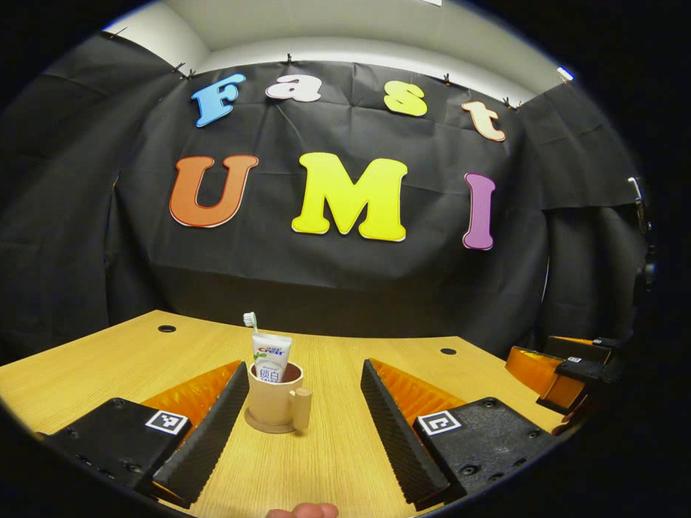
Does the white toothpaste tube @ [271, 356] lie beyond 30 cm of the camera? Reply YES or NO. NO
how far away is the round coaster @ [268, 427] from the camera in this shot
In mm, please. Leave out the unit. 230
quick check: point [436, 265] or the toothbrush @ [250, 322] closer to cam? toothbrush @ [250, 322]
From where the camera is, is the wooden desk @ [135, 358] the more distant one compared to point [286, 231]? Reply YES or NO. NO
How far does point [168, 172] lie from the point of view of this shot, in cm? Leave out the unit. 59.3
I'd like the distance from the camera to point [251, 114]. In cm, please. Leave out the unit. 66.2
